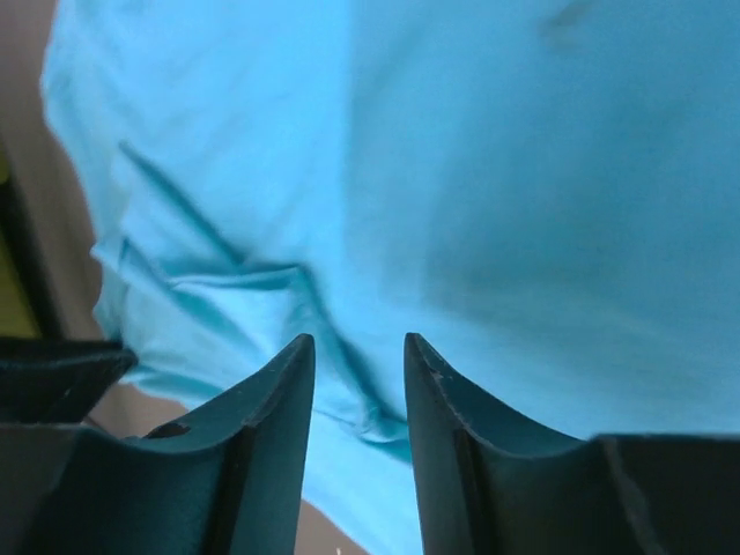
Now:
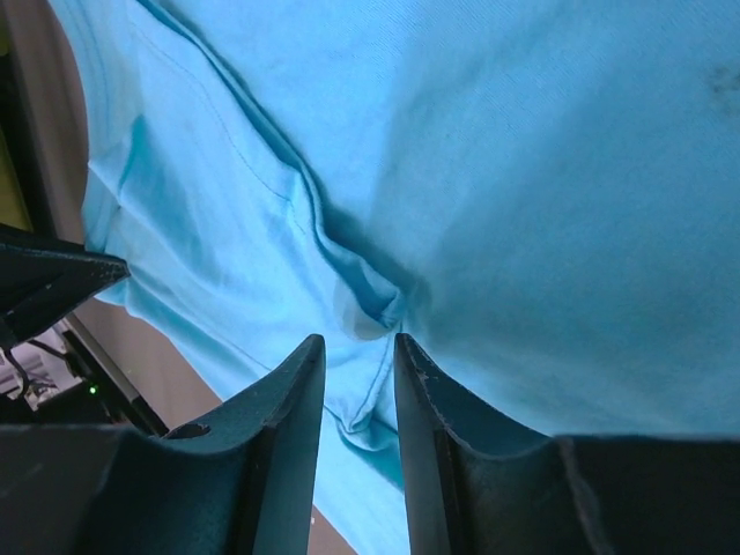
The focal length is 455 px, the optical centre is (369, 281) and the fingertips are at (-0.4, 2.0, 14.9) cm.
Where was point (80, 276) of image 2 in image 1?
[94, 375]
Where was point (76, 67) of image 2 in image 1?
[72, 165]
